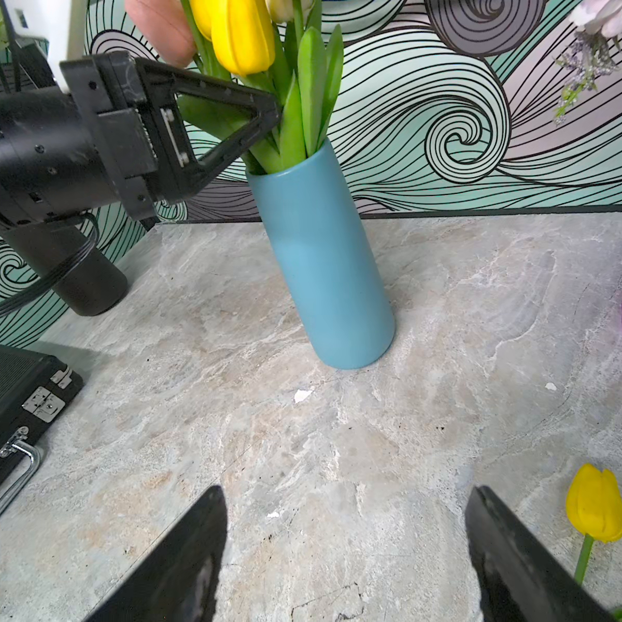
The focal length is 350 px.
Question: If this shot were displayed mirrored, like a selfie preview, is the blue vase at <307, 208> on the right or left of the yellow tulip bud at <597, 517>?
Options: right | left
Answer: right

Question: Dragging the mouse pointer from the yellow tulip bud at <597, 517> to the blue vase at <307, 208> in this image, which way would it move, left or right?
Options: right | left
Answer: left

